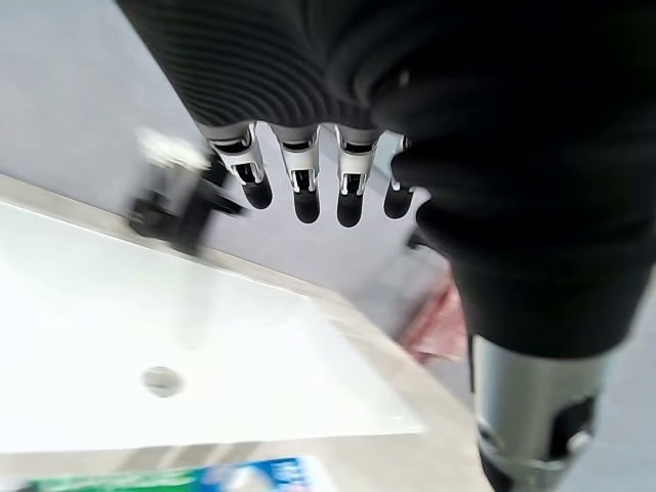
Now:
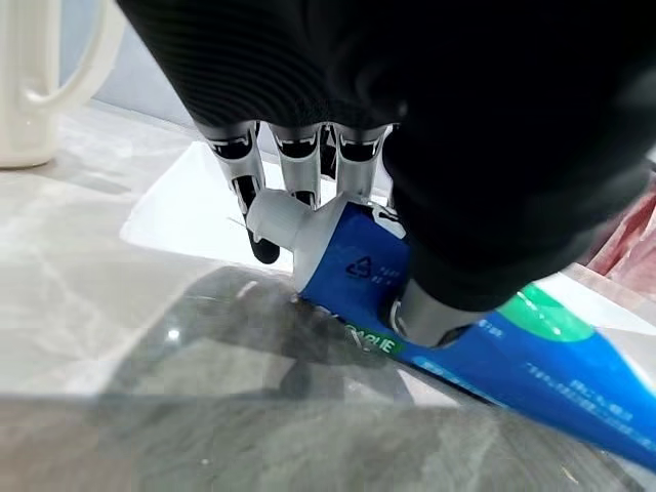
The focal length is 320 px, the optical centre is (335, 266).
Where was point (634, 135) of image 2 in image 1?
on the gripper
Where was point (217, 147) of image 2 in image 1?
on the gripper
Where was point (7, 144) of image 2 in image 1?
out of view
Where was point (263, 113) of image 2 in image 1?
on the gripper
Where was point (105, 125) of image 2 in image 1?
out of view
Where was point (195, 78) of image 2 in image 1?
on the gripper
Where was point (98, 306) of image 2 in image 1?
out of view
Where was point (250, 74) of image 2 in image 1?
on the gripper
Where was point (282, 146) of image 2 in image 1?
on the gripper
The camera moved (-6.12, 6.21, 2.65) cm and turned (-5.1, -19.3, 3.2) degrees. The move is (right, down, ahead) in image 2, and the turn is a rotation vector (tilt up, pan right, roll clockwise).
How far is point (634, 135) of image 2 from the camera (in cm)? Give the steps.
Match in image 1: it moves with the camera, so can't triangulate
Depth: about 4.1 cm
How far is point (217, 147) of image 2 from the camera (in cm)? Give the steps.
Match in image 1: it moves with the camera, so can't triangulate
Depth: about 12.0 cm
